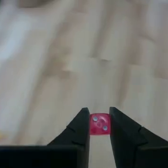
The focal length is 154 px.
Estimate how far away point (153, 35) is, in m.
0.340
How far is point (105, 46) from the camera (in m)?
0.341
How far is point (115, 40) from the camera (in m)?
0.344
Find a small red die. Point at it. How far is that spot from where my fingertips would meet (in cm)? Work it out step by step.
Where the fingertips would meet: at (100, 113), depth ≈ 11.0 cm
Small red die: at (99, 124), depth ≈ 10.0 cm
Ahead = object depth − fingertip depth = 10.0 − 11.0 = -1.0 cm
Right of the fingertips ≈ -0.1 cm
Down from the fingertips ≈ 0.5 cm
Total distance = √(ahead² + right² + down²) = √((-1.0)² + (-0.1)² + 0.5²) = 1.1 cm
